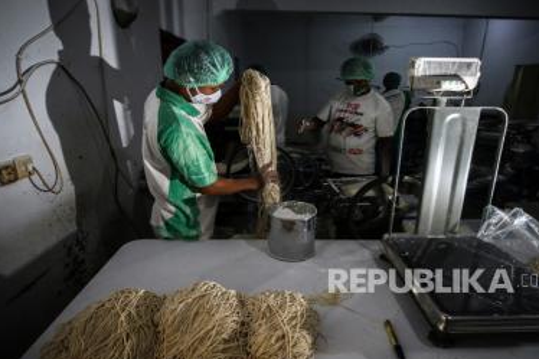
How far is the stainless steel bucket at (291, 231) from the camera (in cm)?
136.4
